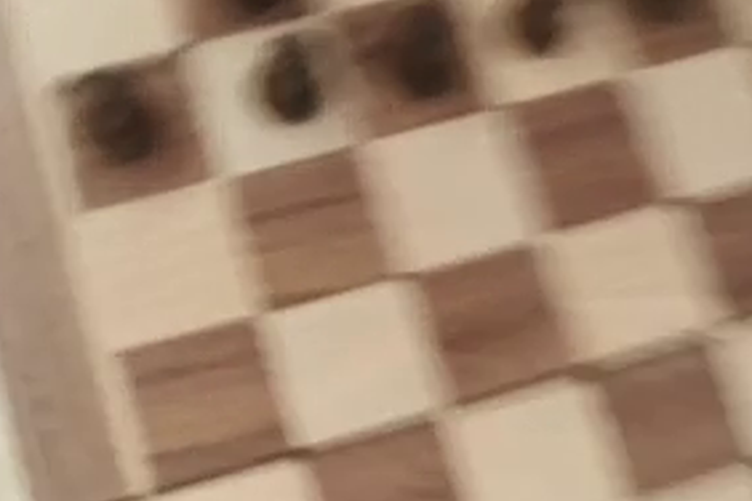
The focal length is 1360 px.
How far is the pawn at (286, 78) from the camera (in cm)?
28.2
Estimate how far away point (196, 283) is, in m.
0.27
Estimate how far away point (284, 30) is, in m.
0.28
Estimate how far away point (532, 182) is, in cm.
28.2
